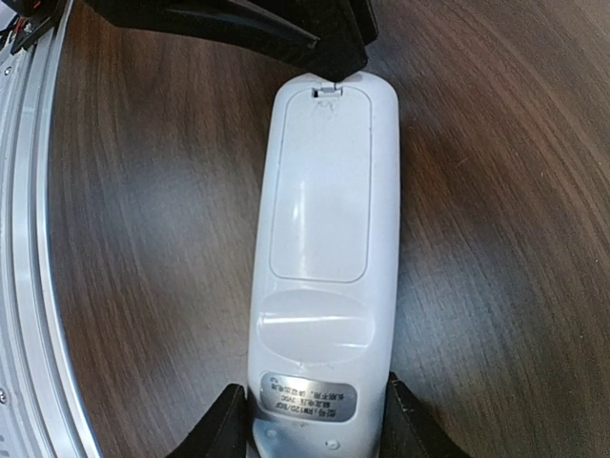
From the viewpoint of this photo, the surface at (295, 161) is 4 inches away.
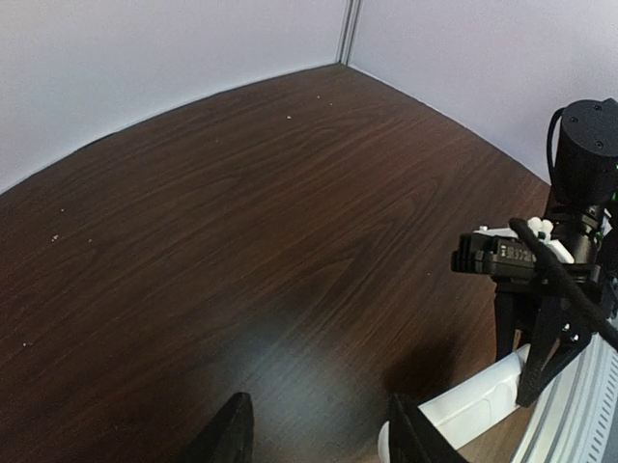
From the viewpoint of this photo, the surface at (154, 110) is 20 inches away.
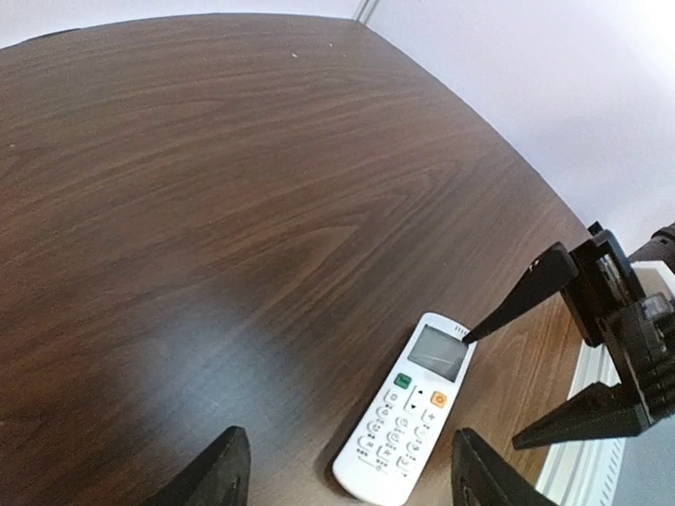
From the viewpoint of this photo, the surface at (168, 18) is 15 inches away.
